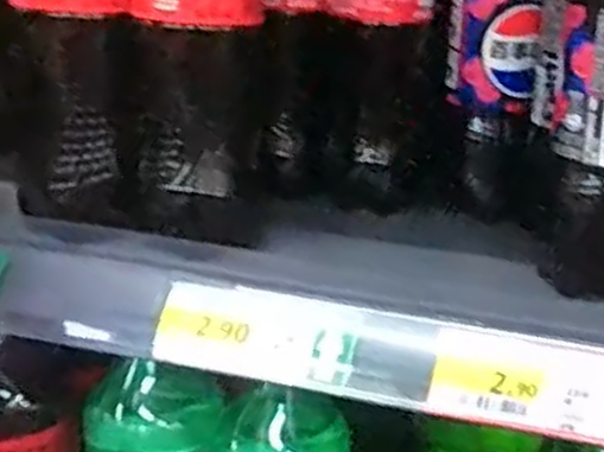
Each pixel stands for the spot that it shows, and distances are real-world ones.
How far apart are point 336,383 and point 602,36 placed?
0.20 metres

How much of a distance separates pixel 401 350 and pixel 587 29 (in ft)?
0.55

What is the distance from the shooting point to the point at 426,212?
553 mm

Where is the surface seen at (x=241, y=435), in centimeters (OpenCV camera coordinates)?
(-3.3, 12.0, 53.3)

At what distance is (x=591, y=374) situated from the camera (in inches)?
15.05

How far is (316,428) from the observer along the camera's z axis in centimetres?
53.2

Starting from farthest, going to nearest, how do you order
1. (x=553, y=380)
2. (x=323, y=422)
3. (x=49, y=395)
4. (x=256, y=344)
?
1. (x=49, y=395)
2. (x=323, y=422)
3. (x=256, y=344)
4. (x=553, y=380)

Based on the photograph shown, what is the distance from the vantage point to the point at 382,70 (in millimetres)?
563

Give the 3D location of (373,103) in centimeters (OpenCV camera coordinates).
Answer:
(4.5, -7.6, 56.4)

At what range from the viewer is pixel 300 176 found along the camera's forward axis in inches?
22.46

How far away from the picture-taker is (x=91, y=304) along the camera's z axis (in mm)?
477

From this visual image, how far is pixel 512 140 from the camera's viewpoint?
0.54 m

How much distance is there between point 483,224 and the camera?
54.0 cm

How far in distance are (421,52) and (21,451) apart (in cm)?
34.1

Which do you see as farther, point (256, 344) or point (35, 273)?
point (35, 273)

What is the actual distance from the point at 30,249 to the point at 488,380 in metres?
0.24

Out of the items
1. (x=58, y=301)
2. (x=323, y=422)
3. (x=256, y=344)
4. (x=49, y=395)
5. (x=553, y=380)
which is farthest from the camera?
(x=49, y=395)

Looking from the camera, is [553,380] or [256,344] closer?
[553,380]

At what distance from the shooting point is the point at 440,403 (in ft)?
1.30

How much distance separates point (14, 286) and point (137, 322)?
0.214 feet

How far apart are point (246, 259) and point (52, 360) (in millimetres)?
181

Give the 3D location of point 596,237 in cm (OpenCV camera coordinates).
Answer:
(16.6, 0.7, 49.7)
